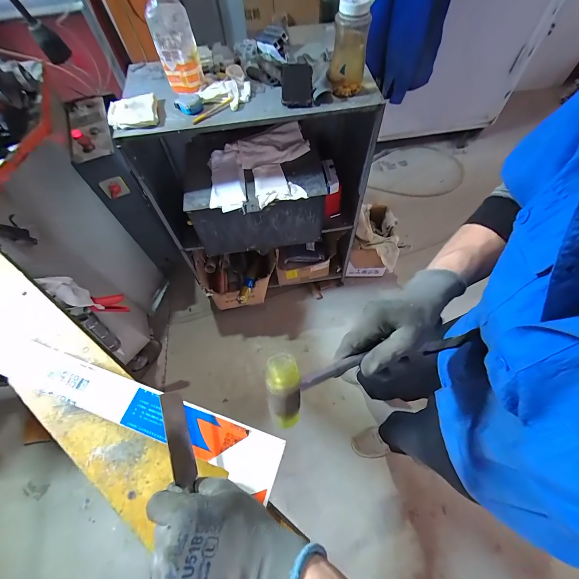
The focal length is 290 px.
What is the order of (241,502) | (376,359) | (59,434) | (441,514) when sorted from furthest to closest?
(441,514), (59,434), (376,359), (241,502)

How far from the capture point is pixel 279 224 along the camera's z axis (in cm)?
101.7

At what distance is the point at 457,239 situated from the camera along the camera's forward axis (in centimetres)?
40.9

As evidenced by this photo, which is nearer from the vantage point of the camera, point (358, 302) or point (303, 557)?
point (303, 557)

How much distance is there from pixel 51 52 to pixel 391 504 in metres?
2.15

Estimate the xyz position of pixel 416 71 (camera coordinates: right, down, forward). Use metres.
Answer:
(0.603, -1.037, 1.390)

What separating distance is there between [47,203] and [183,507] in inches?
41.32

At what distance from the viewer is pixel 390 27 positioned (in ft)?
3.78

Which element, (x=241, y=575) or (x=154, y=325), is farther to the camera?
(x=154, y=325)

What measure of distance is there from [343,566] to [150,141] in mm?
1494

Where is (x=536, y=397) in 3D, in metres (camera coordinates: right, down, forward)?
(0.215, 0.094, 0.254)

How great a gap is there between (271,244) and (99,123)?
2.483ft

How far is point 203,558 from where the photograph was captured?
24.0cm

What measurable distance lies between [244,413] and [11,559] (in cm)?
97.1

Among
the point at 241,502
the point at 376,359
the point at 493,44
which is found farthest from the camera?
the point at 493,44

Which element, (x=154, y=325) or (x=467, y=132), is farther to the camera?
(x=467, y=132)

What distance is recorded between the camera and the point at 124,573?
42.46 inches

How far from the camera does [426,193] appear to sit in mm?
1883

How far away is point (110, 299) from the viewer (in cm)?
92.0

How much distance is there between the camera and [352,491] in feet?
3.75

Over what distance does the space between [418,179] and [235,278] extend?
136.3cm

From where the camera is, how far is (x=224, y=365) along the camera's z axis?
141.1cm

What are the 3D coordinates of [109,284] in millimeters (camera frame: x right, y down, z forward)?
(-780, -22, 1269)
